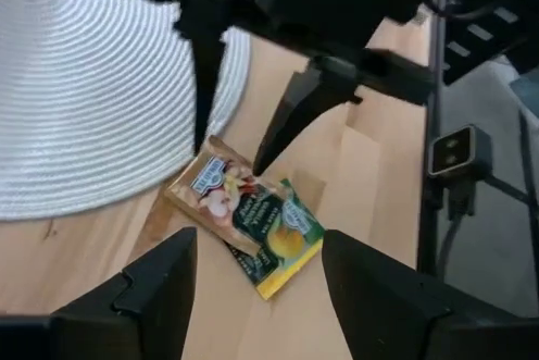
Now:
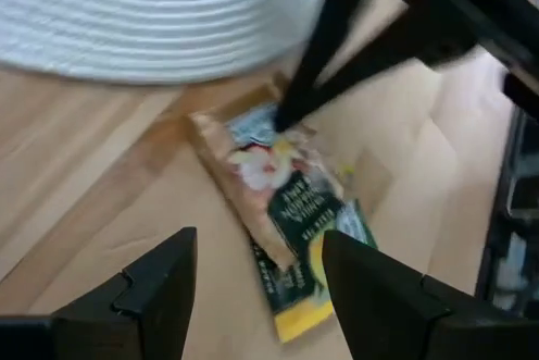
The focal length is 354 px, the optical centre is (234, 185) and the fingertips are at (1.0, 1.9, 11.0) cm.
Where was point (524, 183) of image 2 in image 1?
[438, 148]
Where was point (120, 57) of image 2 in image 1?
[119, 184]
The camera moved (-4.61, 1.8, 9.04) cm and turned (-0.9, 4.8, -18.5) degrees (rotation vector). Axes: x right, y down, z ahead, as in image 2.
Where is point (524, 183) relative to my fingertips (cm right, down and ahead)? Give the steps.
In image 1: (438, 148)
Lens distortion: small
Corrected for the turn = (438, 148) rotated by (0.9, -4.8, 18.5) degrees = (403, 203)
Shift in x = 403 − 524 = -121 px
Pixels from centre = 403 − 234 = 169 px
Depth = (focal length × move right − pixels from centre × move ahead) / shift = (354 × (-4.61) − 169 × 9.04) / (-121) = (-1631.94 − 1527.76) / (-121) = -3159.7 / (-121) = 26.1 cm
Right of the camera ≈ 21.7 cm
Down from the camera ≈ -0.2 cm
From the fingertips = (right, down, depth) − fingertips = (21.7, -0.2, 26.1) − (1.0, 1.9, 11.0) = (20.7, -2.1, 15.1) cm
Between the fingers? no
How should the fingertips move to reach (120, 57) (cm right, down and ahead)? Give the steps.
In image 1: (119, 184)
Lens distortion: small
Corrected for the turn = (119, 184) rotated by (0.9, -4.8, 18.5) degrees = (93, 136)
Shift in y = 136 − 57 = 79 px
Pixels from centre = 136 − 185 = -49 px
Depth = (focal length × move down − pixels from centre × move ahead) / shift = (354 × 1.8 − (-49) × 9.04) / 79 = (637.2 − (-442.96)) / 79 = 1080.16 / 79 = 13.7 cm
Right of the camera = (x − centre x) × depth / focal length = (120 − 234) × 13.7 / 354 = -4.4 cm
Down from the camera = (y − centre y) × depth / focal length = (57 − 185) × 13.7 / 354 = -5.0 cm
From the fingertips = (right, down, depth) − fingertips = (-4.4, -5.0, 13.7) − (1.0, 1.9, 11.0) = (-5.4, -6.9, 2.7) cm
Between the fingers? no
